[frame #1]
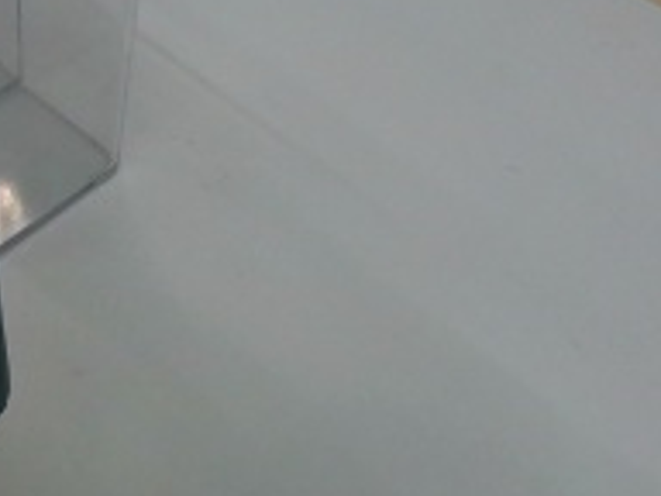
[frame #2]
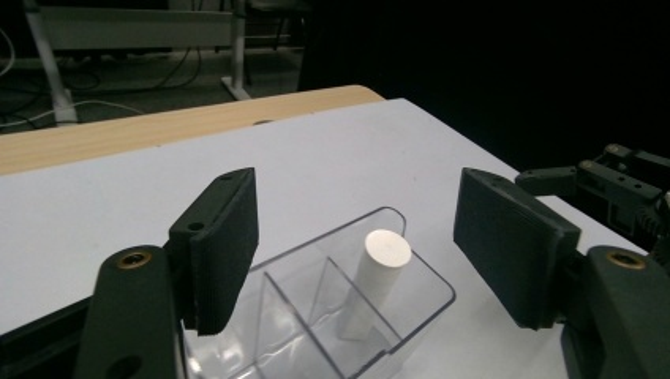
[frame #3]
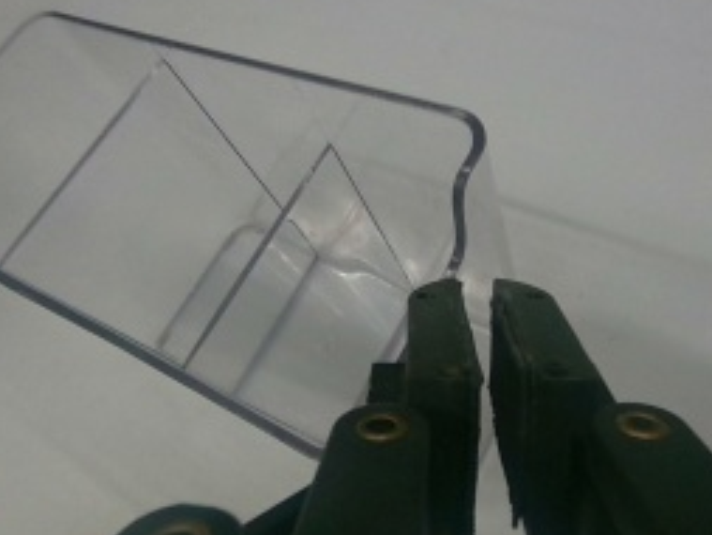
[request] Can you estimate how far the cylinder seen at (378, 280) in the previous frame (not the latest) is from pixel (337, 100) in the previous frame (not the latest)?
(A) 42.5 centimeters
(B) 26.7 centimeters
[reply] (A) 42.5 centimeters
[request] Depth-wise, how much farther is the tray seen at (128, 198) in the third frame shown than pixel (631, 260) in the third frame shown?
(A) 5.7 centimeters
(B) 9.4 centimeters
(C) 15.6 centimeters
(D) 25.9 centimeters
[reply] (B) 9.4 centimeters
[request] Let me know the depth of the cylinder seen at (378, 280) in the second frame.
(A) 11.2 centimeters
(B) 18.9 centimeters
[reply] (B) 18.9 centimeters
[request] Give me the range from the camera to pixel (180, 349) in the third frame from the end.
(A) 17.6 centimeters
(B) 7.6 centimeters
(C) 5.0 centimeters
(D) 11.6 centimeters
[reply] (A) 17.6 centimeters
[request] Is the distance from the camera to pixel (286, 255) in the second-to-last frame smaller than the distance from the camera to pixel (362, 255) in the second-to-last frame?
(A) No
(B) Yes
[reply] (B) Yes
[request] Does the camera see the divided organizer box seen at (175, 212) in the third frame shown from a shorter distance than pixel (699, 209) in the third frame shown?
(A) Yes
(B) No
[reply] (B) No
